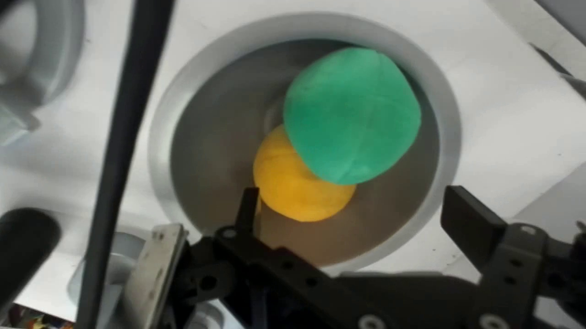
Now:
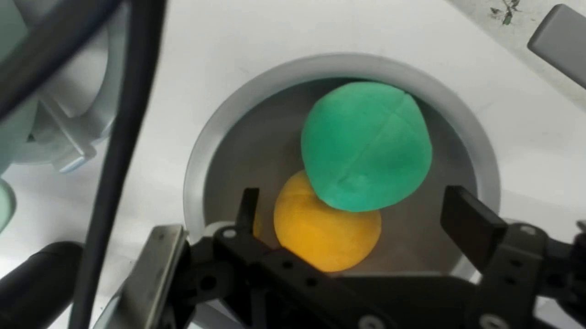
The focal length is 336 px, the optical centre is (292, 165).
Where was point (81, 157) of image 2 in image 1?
[24, 130]
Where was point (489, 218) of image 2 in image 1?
on the gripper
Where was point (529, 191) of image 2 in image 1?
[487, 152]
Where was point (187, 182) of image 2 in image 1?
[150, 148]
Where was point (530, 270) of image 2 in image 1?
on the gripper
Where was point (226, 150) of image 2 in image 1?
[189, 115]
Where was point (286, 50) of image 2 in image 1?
[251, 5]
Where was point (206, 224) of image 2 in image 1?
[174, 188]
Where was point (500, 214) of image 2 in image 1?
[458, 173]
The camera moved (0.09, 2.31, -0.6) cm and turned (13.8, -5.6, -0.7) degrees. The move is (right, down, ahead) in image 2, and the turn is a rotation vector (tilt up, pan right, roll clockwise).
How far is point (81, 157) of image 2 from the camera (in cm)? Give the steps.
Same point in image 1: (24, 130)
Lens distortion: small
With the camera's turn undone = (24, 130) rotated by (-13.8, 5.6, 0.7) degrees = (73, 208)
Disparity in y = 208 - 157 = 51 px
Pixels from centre = 208 - 165 = 43 px
Depth = (focal length * move down - pixels from centre * move ahead) / disparity = (336 * 2.31 - 43 * (-0.6)) / 51 = (776.16 - (-25.8)) / 51 = 801.96 / 51 = 15.7 cm
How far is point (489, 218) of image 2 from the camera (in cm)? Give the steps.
Same point in image 1: it moves with the camera, so can't triangulate
Depth by eye: about 12.7 cm
